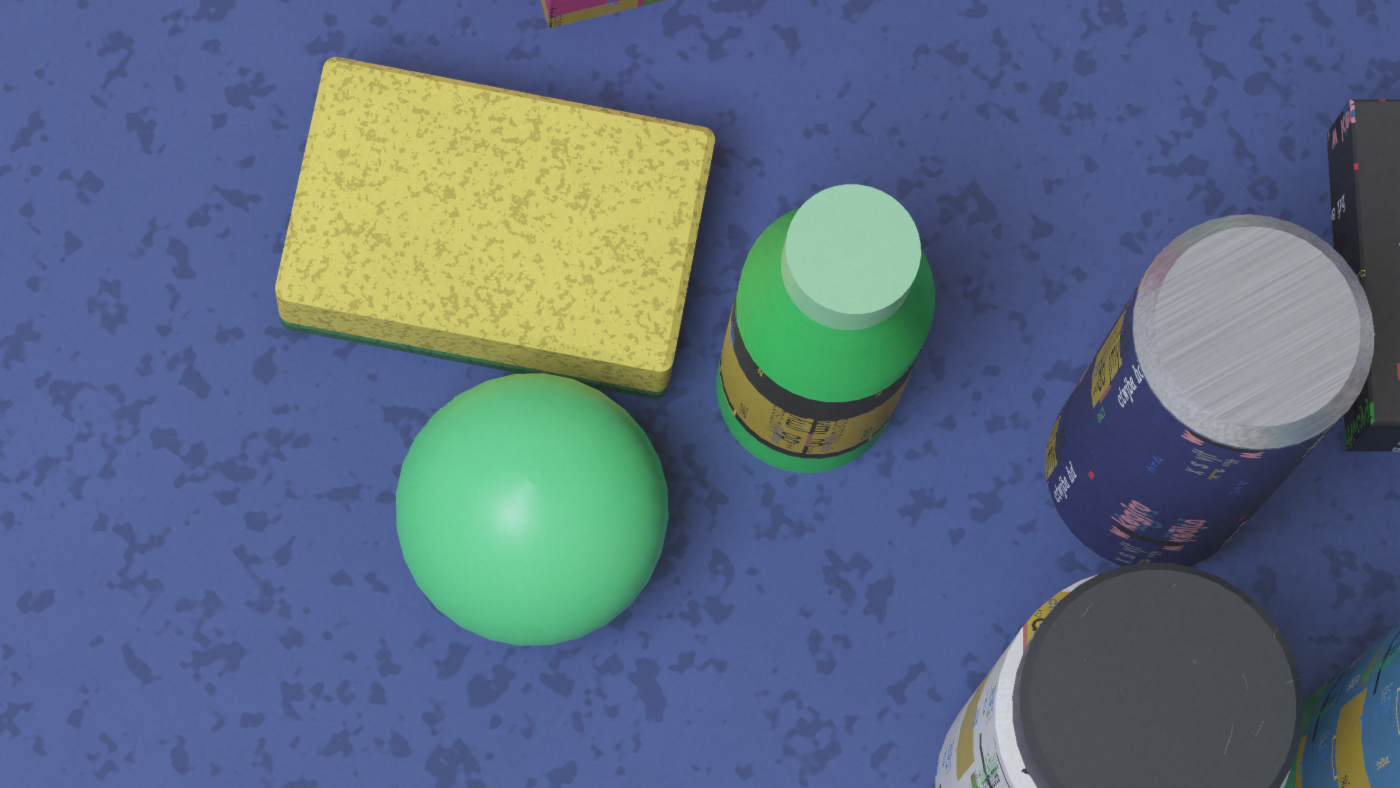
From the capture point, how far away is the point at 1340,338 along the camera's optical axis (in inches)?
31.99

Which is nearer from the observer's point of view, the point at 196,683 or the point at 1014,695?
the point at 1014,695

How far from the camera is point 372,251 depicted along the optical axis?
91.3 centimetres

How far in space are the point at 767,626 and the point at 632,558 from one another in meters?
0.061

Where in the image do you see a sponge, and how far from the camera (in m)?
(494,227), 0.917 m

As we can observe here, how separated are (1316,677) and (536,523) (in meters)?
0.206

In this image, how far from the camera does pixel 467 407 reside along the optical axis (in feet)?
2.887

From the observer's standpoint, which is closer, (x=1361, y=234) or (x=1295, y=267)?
(x=1295, y=267)

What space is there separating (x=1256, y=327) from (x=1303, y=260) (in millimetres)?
19

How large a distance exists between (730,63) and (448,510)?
16.0cm

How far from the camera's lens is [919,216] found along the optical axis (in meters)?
0.955

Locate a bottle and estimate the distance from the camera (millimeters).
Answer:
(825, 330), 842 millimeters

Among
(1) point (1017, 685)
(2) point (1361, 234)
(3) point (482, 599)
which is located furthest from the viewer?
(2) point (1361, 234)

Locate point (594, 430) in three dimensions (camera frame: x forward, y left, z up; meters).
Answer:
(0.874, 0.025, -0.009)

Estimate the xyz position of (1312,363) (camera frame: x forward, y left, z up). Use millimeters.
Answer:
(811, -132, 7)

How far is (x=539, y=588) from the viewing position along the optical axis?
868mm

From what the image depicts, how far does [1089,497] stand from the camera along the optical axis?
89.9 centimetres

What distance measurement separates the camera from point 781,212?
95.3 cm

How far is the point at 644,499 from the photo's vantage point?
878 mm
